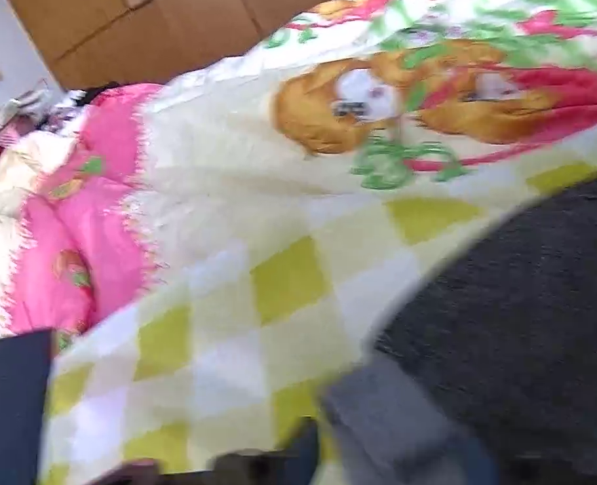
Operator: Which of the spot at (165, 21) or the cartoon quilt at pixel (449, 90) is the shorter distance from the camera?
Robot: The cartoon quilt at pixel (449, 90)
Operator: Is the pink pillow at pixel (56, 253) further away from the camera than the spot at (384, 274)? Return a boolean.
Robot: True
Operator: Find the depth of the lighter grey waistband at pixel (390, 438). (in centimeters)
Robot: About 20.8 cm
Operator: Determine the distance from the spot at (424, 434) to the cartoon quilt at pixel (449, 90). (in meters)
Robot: About 0.373 m
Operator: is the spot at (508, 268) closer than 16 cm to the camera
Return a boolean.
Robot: False
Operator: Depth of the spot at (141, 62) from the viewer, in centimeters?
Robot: About 191.5 cm
